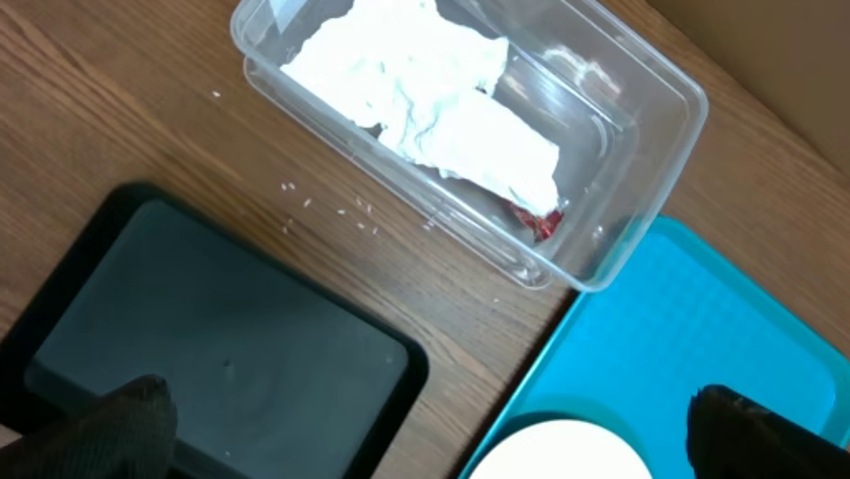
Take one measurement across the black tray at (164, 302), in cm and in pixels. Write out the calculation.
Real span ≈ 28.3 cm
Edges: (44, 285), (368, 478)
Span in the image = √((368 - 44)² + (478 - 285)²) = 377 px
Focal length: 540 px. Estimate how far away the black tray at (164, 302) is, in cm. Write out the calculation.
Depth = focal length × real span / span in the image = 540 × 28.3 / 377 = 40.5 cm
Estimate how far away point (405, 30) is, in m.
0.455
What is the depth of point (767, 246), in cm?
53.4
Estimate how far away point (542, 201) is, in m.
0.427
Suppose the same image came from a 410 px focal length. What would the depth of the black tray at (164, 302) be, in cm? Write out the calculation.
Depth = focal length × real span / span in the image = 410 × 28.3 / 377 = 30.8 cm
